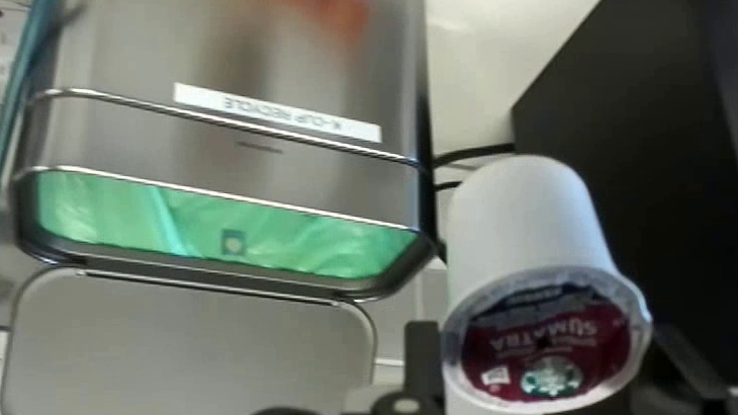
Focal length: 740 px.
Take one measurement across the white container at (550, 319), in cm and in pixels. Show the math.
Real size ≈ 6.2 cm
Edge pixels: (546, 158), (546, 412)
Size in the image = 412 − 158 = 254 px
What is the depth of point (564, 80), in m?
0.573
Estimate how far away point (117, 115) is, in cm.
40.4
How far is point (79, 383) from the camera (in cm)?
47.3
